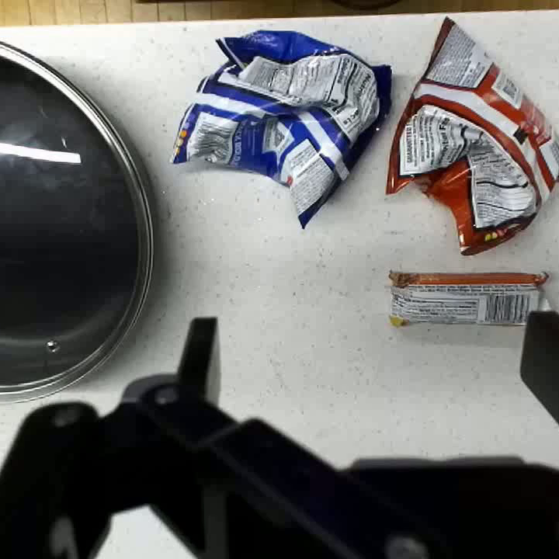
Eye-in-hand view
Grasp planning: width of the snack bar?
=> 4.0 cm
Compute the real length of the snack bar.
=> 11.8 cm
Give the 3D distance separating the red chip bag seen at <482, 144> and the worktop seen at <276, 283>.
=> 19.0 cm
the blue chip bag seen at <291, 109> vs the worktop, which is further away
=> the worktop
